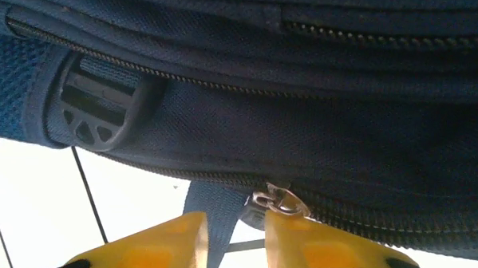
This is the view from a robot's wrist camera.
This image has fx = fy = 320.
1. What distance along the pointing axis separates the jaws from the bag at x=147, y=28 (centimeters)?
Approx. 1.1 centimeters.
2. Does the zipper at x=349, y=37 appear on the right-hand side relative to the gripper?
Yes.
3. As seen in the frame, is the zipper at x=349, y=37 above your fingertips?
Yes.
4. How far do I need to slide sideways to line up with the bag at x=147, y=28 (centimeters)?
2.2 centimeters left.
